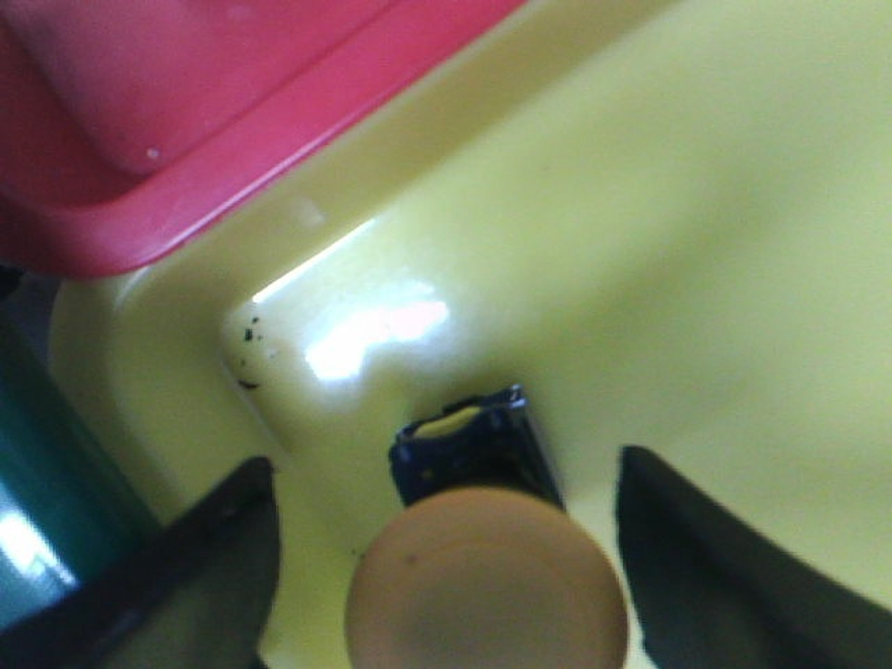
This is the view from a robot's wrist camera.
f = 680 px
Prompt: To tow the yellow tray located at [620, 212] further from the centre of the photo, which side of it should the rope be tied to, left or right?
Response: right

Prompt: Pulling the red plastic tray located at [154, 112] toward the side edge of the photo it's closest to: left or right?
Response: left

